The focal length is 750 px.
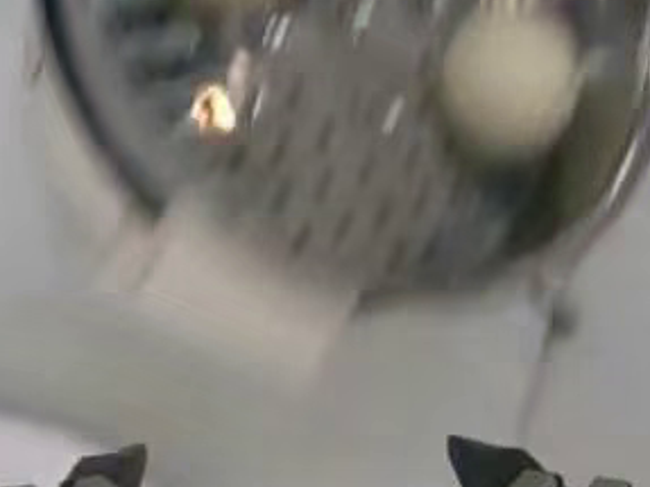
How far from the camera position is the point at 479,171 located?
0.409 metres

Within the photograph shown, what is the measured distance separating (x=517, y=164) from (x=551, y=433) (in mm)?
260

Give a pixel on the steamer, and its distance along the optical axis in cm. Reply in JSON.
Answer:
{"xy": [605, 127], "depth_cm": 38.8}

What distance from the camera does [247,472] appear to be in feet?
1.576

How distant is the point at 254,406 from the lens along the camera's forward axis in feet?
1.598

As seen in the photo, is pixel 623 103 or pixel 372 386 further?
pixel 372 386

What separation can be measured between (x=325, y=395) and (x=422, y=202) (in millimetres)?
181

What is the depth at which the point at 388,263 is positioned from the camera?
1.236 ft

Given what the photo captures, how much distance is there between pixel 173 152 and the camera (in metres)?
0.324

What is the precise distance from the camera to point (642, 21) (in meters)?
0.392

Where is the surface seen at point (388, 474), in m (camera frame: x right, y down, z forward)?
(0.044, 0.165, 0.527)

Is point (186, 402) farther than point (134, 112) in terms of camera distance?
Yes

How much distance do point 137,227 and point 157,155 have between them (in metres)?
0.033

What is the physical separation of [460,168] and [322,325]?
0.150m

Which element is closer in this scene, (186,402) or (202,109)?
(202,109)

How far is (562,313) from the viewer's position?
61.4 cm

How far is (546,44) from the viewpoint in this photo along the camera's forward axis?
387 mm

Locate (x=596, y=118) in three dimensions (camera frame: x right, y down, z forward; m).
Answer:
(0.137, -0.062, 0.393)
